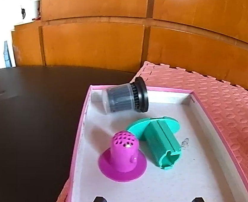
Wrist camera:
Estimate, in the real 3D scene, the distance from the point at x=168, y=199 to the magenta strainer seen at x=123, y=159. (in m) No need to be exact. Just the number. 0.06
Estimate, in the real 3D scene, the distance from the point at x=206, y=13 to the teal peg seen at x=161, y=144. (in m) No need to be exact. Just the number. 0.40
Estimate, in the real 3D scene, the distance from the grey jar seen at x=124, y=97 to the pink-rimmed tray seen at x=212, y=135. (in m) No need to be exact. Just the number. 0.14
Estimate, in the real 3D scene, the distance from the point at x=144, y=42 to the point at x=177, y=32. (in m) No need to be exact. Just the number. 0.10
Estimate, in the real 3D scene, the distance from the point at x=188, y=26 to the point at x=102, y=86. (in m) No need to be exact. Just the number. 0.31
